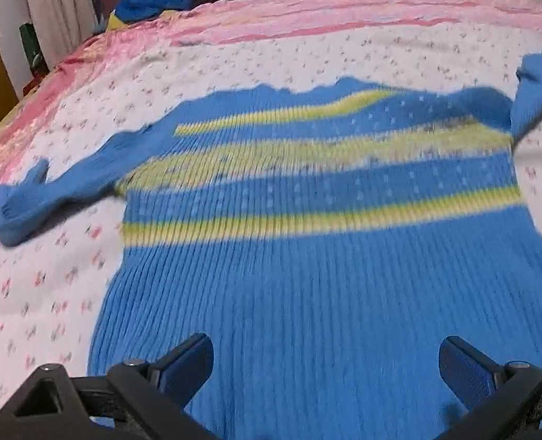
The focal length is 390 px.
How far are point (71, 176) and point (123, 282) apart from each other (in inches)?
7.20

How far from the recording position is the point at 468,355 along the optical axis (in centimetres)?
10.8

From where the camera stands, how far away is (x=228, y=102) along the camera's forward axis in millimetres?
456

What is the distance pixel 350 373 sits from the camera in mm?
210

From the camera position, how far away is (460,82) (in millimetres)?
465

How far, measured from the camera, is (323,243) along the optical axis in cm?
28.5

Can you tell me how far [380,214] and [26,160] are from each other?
0.539m

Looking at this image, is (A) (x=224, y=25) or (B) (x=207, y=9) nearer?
(A) (x=224, y=25)

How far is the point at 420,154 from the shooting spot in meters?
0.321

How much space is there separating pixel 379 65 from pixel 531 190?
0.328 metres

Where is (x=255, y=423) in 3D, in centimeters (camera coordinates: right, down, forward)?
(-1.2, 11.5, 20.0)

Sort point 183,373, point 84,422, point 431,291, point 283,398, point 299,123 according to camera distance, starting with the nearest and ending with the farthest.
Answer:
point 84,422, point 183,373, point 283,398, point 431,291, point 299,123

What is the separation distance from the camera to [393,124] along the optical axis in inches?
14.48

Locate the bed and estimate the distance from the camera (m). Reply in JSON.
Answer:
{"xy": [36, 285], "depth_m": 0.314}

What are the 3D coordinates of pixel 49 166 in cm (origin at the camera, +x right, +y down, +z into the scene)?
(-32.4, -8.2, 49.6)

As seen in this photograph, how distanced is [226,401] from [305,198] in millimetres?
175

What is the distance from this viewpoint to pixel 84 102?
0.649 meters

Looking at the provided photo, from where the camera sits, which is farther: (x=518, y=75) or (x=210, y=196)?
(x=518, y=75)
